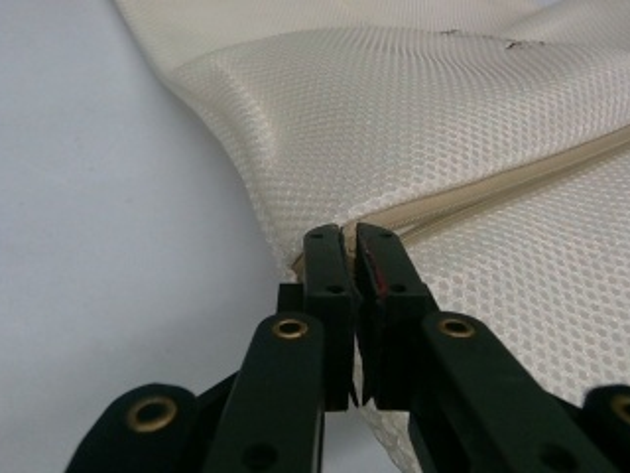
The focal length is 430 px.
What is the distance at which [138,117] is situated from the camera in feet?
0.854

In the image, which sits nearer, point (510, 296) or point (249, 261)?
point (510, 296)

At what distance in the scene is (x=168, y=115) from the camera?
26.6 centimetres

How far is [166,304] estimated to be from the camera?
19.8 centimetres

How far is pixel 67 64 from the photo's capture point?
0.275 metres

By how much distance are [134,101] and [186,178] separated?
71 mm

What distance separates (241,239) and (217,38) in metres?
0.174

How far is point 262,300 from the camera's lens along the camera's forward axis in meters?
0.208

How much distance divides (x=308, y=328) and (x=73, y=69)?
0.283 m

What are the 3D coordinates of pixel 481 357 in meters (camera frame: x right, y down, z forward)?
(0.025, 0.018, 0.065)

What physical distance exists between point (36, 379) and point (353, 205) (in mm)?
146

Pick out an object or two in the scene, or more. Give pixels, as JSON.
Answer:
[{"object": "mesh", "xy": [461, 125]}]

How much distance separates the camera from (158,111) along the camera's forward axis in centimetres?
26.6

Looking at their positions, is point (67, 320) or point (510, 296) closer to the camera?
point (510, 296)

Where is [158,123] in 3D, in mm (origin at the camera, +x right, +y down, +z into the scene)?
(-96, -70, 261)

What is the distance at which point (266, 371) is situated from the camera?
62 mm

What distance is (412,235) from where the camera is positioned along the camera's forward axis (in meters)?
0.156
